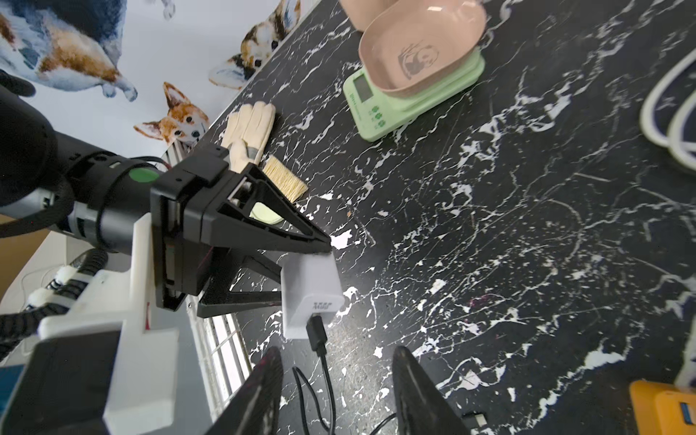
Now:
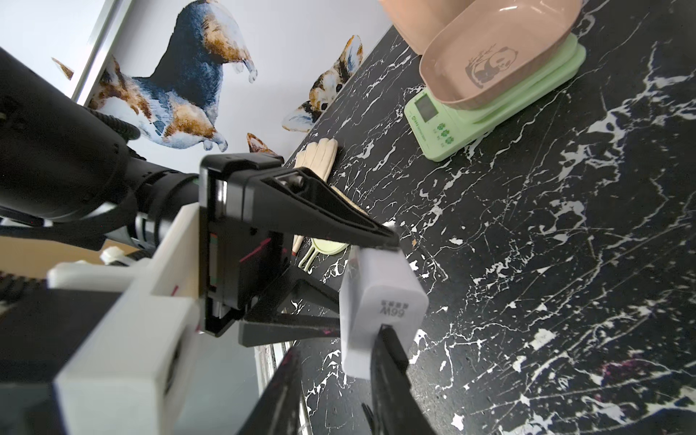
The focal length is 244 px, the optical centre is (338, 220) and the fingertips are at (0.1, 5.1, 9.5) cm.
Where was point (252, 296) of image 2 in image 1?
[206, 278]
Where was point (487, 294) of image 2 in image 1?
[403, 256]
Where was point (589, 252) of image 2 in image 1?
[471, 223]
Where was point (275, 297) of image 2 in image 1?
[226, 276]
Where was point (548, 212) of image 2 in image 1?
[449, 192]
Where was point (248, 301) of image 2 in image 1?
[204, 284]
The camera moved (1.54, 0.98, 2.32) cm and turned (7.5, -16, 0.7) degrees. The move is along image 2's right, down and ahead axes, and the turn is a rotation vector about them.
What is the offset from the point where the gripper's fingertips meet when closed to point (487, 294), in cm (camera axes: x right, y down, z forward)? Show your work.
Same point in image 1: (403, 256)
Lens distortion: small
Corrected for the turn = (403, 256) rotated by (-7.5, 16, -0.7) degrees = (489, 295)
Shift in x = 489 - 487 = 2 px, too small to triangulate
Depth by eye ≈ 25.1 cm
Right of the camera ≈ 15.4 cm
Down from the camera ≈ 7.2 cm
From the fingertips = (right, down, depth) - fingertips = (15.4, 7.2, 25.1) - (0.1, 5.1, 9.5) = (15.3, 2.1, 15.6) cm
Is that point where the fingertips would close? no
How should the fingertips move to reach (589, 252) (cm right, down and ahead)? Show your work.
Same point in image 1: (471, 223)
Lens distortion: small
Corrected for the turn = (471, 223) rotated by (-7.5, 16, -0.7) degrees = (581, 257)
Shift in x = 581 - 589 = -8 px, too small to triangulate
Depth by eye ≈ 21.2 cm
Right of the camera ≈ 22.0 cm
Down from the camera ≈ 2.6 cm
From the fingertips = (right, down, depth) - fingertips = (22.0, 2.6, 21.2) - (0.1, 5.1, 9.5) = (21.9, -2.5, 11.7) cm
Is that point where the fingertips would close? no
